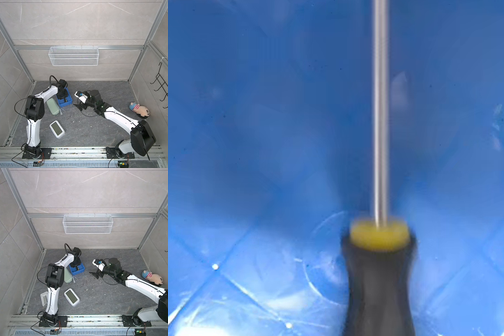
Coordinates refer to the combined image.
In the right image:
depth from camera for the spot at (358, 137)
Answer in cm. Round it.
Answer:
12 centimetres
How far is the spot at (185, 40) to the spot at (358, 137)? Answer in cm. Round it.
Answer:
5 centimetres
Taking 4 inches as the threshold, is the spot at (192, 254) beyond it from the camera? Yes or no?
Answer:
yes
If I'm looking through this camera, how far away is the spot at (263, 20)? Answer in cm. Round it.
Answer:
11 centimetres
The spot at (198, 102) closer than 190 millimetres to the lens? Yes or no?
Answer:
yes
